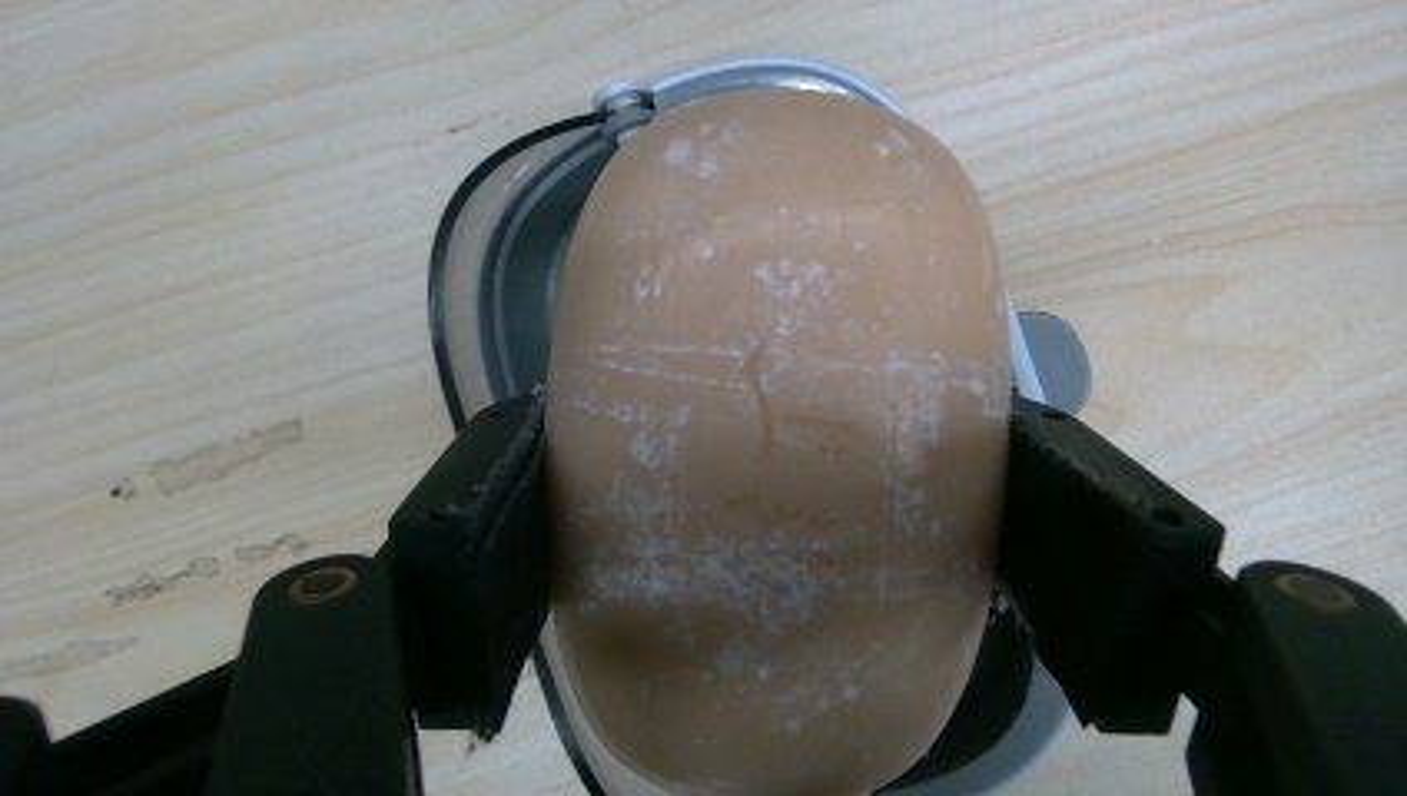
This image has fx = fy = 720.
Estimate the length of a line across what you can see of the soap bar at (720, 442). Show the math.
Actual size ≈ 5.1 cm
Edge pixels: (549, 442), (1003, 442)
Size in the image = 1003 − 549 = 454 px
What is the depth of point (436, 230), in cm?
16.7
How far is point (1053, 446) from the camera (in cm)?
8.1
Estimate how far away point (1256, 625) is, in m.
0.061
